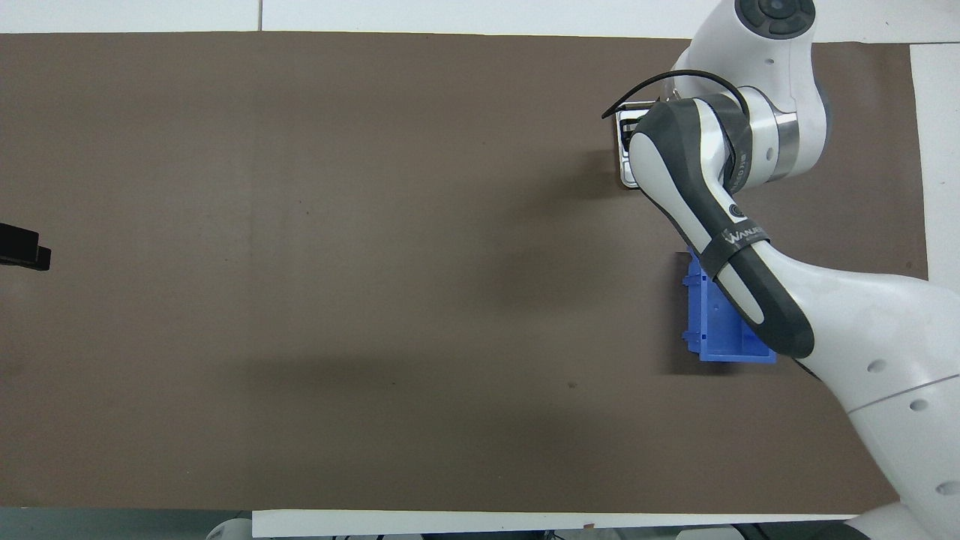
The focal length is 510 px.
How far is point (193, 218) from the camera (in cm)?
85.2
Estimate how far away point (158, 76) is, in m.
0.882
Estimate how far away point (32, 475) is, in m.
0.812
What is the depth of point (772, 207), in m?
0.863
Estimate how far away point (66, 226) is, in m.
0.853
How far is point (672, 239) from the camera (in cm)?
85.7
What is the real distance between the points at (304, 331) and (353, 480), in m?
0.250
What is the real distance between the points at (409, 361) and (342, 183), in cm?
32.1
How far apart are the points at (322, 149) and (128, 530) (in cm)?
145.2
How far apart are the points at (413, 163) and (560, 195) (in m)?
0.255
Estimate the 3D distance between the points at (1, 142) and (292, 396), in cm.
66.6
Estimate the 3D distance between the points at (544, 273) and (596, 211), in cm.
13.7
